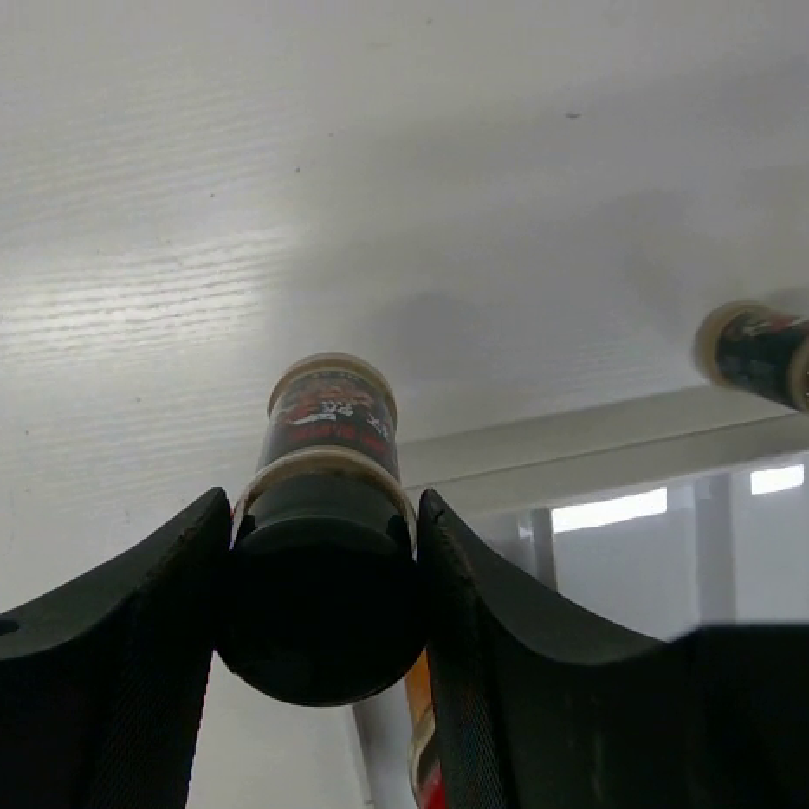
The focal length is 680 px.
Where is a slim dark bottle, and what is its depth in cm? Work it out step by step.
Pixel: (323, 624)
Edge pixels: (235, 518), (412, 540)
Size in the image = sqrt((412 - 235)^2 + (540 - 518)^2) = 178 px
Actual size: about 3.4 cm
Depth = focal length * actual size / size in the image = 680 * 3.4 / 178 = 13.0 cm
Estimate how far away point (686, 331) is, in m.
0.31
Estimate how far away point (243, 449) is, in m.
0.32
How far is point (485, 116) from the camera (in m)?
0.28
